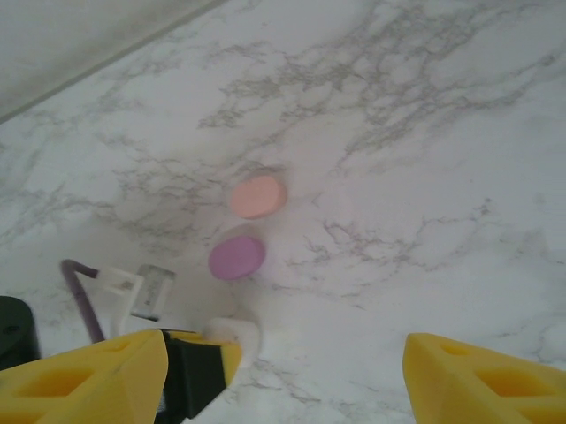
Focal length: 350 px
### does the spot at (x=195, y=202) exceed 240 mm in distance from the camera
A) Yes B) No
A) Yes

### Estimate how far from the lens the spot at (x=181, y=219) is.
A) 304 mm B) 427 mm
B) 427 mm

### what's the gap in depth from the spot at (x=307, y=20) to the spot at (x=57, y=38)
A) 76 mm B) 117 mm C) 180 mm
B) 117 mm

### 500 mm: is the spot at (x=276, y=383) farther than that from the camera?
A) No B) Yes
A) No

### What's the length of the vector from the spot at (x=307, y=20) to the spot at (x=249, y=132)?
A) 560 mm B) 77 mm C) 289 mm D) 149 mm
D) 149 mm

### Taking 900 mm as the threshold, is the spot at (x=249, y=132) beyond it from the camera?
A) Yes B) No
B) No

